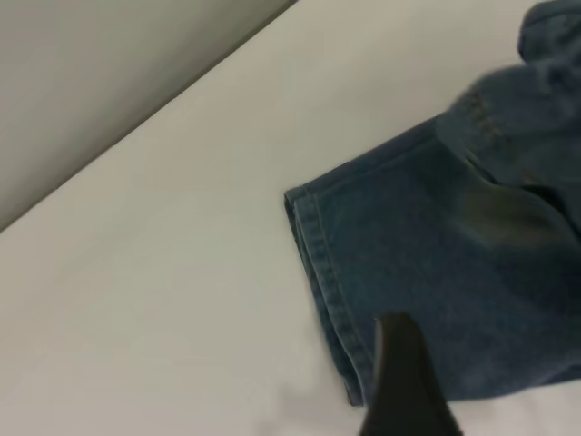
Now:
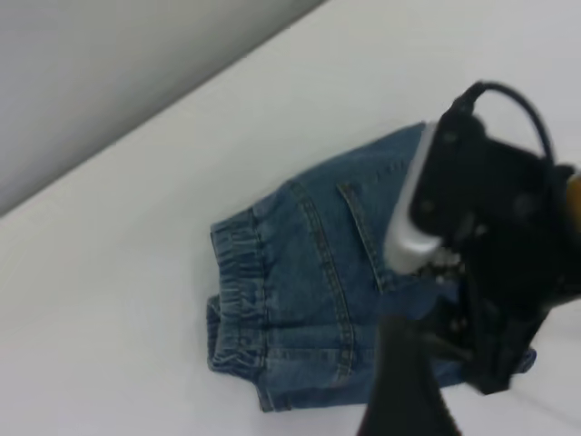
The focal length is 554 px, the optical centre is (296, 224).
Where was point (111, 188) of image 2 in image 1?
[154, 156]
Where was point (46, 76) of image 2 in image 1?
[63, 26]
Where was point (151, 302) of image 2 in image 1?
[210, 290]
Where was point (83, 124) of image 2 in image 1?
[116, 81]
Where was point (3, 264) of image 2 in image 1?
[43, 252]
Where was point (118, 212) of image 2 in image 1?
[164, 184]
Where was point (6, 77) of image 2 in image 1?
[14, 32]
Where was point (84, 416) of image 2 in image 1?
[147, 423]
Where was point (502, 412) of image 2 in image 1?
out of view
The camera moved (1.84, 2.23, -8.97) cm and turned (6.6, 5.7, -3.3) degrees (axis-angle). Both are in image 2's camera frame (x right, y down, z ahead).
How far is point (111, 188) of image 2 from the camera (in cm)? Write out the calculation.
In image 1: (154, 156)
Lens distortion: small
Without the rotation = (154, 156) rotated by (-6.6, -5.7, 3.3) degrees = (97, 209)
Shift in y = 209 - 188 = 21 px
Pixels from centre = 209 - 224 = -15 px
Depth = (focal length * move down - pixels from centre * move ahead) / shift = (554 * 2.23 - (-15) * (-8.97)) / 21 = (1235.42 - 134.55) / 21 = 1100.87 / 21 = 52.4 cm
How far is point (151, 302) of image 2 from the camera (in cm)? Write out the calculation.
In image 1: (210, 290)
Lens distortion: small
Without the rotation = (210, 290) rotated by (-6.6, -5.7, 3.3) degrees = (144, 351)
Shift in y = 351 - 302 = 49 px
Pixels from centre = 351 - 224 = 127 px
Depth = (focal length * move down - pixels from centre * move ahead) / shift = (554 * 2.23 - 127 * (-8.97)) / 49 = (1235.42 - (-1139.19)) / 49 = 2374.61 / 49 = 48.5 cm
